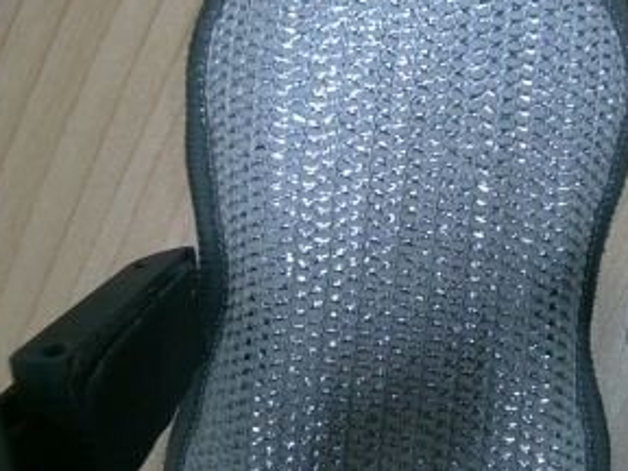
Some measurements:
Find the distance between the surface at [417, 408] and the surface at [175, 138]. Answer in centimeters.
8.4
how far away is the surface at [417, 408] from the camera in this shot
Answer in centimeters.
9.8
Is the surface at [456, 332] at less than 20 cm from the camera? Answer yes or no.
yes
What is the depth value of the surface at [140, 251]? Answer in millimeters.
122
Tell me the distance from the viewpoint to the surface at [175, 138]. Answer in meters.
0.119
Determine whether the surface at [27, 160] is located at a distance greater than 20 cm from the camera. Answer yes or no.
no
